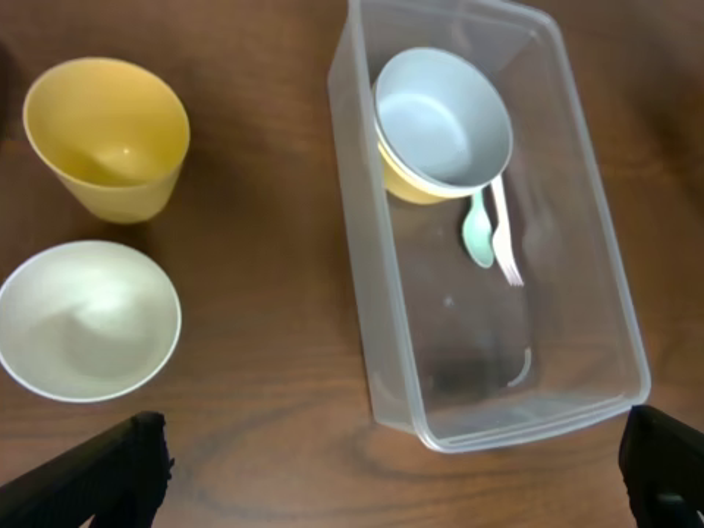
<question>i need the depth for the pale cup at (x=85, y=319)
I need it in inches. Roughly is fine.</question>
<answer>12 inches</answer>
<question>What is the distance between the camera and point (x=461, y=418)? I need it in inches. Roughly is fine.</question>
<answer>15 inches</answer>
<question>What's the distance from my viewpoint to point (x=232, y=85)? I need it in inches. Roughly is fine.</question>
<answer>15 inches</answer>
<question>Length of the straight line joining point (x=16, y=258) and point (x=66, y=260)? I need it in inches. Roughly is fine.</question>
<answer>3 inches</answer>
<question>What depth does the camera see point (x=66, y=260) at? I need it in inches. Roughly is fine.</question>
<answer>10 inches</answer>
<question>From where this photo was taken, how far away is point (x=141, y=270)? I need it in inches. Roughly is fine.</question>
<answer>10 inches</answer>
<question>What distance separates point (x=11, y=163) from the camera? I need it in inches. Roughly is fine.</question>
<answer>12 inches</answer>
<question>Give me the range from the camera to point (x=261, y=458). I need it in inches. Roughly is fine.</question>
<answer>12 inches</answer>
